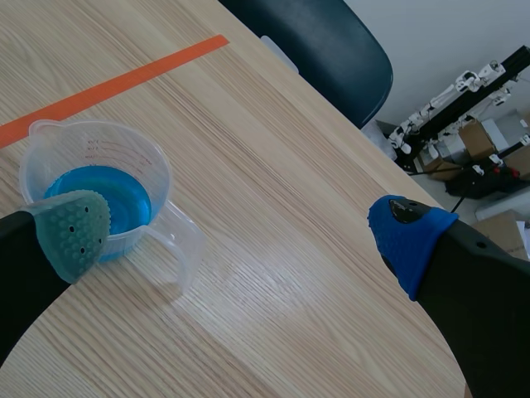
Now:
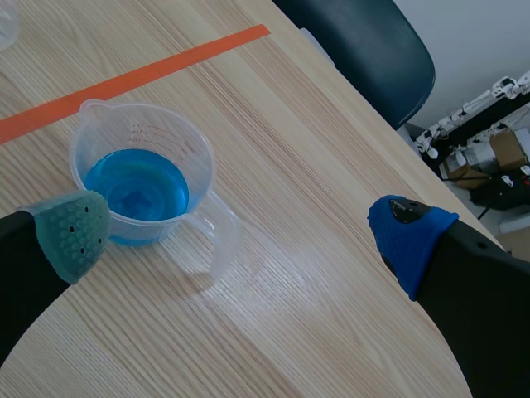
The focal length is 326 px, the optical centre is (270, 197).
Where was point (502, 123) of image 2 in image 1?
[468, 115]
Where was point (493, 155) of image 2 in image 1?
[463, 146]
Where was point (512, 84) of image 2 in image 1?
[473, 77]
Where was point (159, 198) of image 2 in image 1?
[122, 213]
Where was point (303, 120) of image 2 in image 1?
[267, 125]
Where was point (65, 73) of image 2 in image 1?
[18, 94]
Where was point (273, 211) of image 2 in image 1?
[241, 216]
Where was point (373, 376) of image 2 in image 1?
[351, 370]
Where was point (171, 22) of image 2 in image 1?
[128, 38]
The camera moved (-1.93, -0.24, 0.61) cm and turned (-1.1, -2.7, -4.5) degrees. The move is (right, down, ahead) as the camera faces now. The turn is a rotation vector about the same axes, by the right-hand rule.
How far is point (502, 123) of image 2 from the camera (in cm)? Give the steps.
Match in image 1: (468, 115)
Lens distortion: small
With the camera's turn undone = (468, 115) rotated by (1.1, 2.7, 4.5) degrees = (497, 123)
Parallax in x = 497 − 502 = -5 px, too small to triangulate
Estimated depth ≈ 153.7 cm
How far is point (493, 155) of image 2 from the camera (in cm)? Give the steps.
Match in image 1: (463, 146)
Lens distortion: small
With the camera's turn undone = (463, 146) rotated by (1.1, 2.7, 4.5) degrees = (489, 154)
Parallax in x = 489 − 493 = -4 px, too small to triangulate
Estimated depth ≈ 170.5 cm
